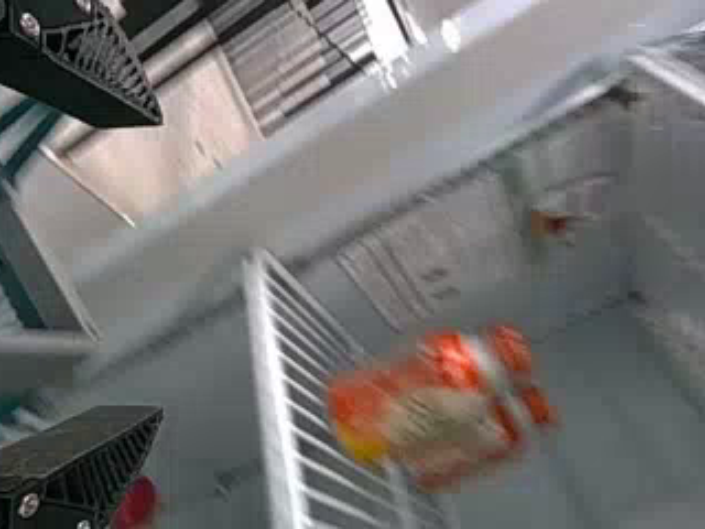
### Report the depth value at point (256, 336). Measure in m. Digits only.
0.290

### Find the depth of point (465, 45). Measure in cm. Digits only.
29.8

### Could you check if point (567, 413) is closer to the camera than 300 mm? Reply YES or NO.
NO

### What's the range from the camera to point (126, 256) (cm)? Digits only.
34.0

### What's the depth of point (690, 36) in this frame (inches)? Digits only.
12.8

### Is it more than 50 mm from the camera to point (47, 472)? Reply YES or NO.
YES

